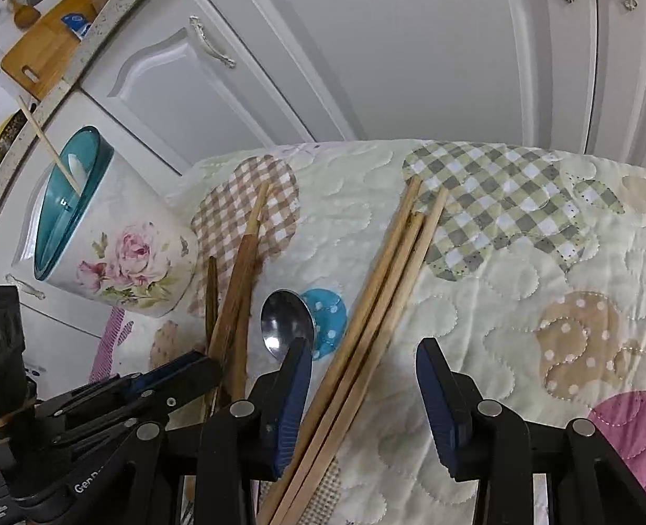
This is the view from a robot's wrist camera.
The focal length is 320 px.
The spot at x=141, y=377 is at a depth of 16.1 centimetres.
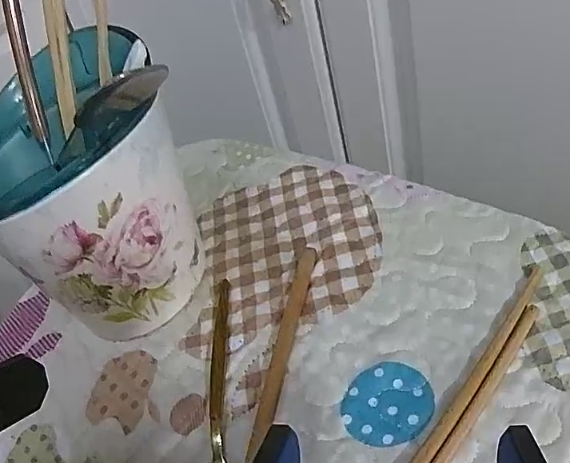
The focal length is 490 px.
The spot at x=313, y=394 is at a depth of 21.7 centimetres.
